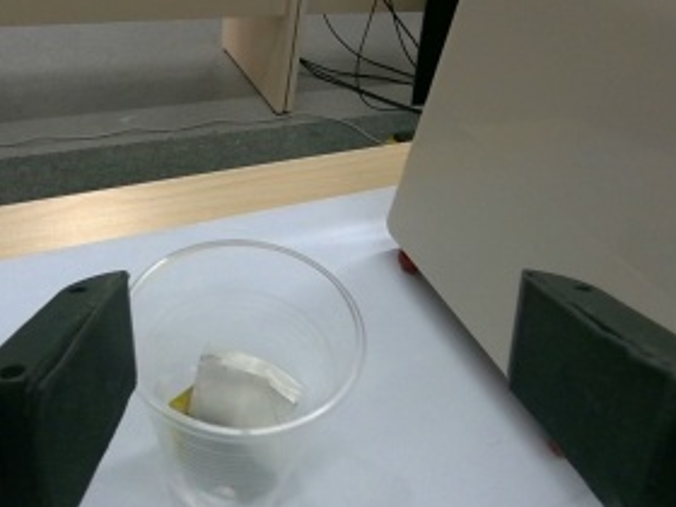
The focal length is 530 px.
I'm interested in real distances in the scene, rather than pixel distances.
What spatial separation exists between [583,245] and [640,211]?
0.081 feet

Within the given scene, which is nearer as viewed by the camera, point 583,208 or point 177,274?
point 177,274

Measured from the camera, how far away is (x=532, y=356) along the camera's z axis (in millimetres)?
94

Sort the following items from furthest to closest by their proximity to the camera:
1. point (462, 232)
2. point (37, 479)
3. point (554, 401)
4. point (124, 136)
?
point (124, 136)
point (462, 232)
point (554, 401)
point (37, 479)

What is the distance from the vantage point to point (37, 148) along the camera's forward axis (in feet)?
4.599

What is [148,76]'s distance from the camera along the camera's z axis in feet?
5.942

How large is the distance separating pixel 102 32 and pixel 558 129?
7.332 feet

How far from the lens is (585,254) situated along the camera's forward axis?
201 mm

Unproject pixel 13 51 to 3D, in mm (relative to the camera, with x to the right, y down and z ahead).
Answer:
(-1167, -727, 1775)

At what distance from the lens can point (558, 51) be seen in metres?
0.193

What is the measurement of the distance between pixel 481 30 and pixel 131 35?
2.171 m

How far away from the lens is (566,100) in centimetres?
19.5

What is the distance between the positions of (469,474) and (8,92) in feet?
6.067

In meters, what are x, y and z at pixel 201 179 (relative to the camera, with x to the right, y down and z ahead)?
(-0.100, -0.054, 0.377)

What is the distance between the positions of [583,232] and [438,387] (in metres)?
0.102

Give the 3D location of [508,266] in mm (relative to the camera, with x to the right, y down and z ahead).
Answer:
(73, 6, 236)

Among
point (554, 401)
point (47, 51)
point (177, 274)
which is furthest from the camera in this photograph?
point (47, 51)

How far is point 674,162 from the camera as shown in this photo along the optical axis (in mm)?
169

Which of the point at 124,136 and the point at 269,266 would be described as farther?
the point at 124,136

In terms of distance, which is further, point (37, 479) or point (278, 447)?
point (278, 447)

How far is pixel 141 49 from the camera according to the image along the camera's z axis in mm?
1958

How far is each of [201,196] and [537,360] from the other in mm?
303

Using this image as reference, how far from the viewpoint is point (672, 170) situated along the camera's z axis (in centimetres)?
17.0
